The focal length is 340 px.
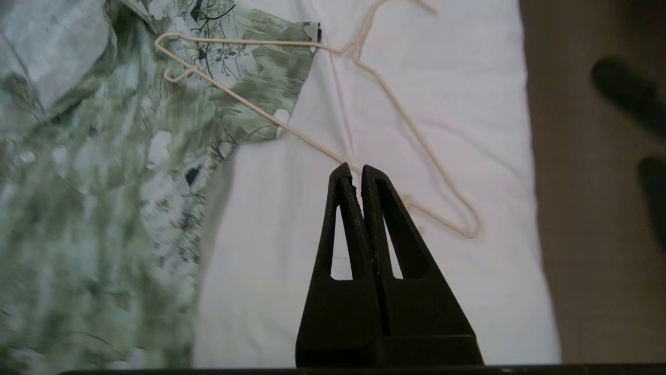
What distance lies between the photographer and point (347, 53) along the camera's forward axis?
0.363 meters

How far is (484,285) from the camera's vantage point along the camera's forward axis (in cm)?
28.4

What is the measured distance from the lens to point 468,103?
1.104ft

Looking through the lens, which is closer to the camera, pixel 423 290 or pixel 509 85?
pixel 423 290

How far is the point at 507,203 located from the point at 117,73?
448 mm

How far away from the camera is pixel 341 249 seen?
0.308 metres

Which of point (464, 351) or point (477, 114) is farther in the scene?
point (477, 114)

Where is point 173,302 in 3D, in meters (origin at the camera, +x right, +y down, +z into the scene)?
(-0.143, 0.101, 0.297)

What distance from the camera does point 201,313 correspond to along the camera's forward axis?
300 mm

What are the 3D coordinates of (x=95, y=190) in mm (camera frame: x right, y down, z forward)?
(-244, 1, 341)

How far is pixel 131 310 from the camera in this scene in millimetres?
304

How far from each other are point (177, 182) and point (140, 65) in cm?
16.6

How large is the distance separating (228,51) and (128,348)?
12.31 inches

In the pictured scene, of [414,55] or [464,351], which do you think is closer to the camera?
[464,351]

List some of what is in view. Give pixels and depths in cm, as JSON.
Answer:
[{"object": "shirt", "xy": [103, 183], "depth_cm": 34.2}]

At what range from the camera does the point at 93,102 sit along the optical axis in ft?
1.250

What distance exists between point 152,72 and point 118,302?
24.8cm

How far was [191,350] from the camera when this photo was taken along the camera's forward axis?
0.296m
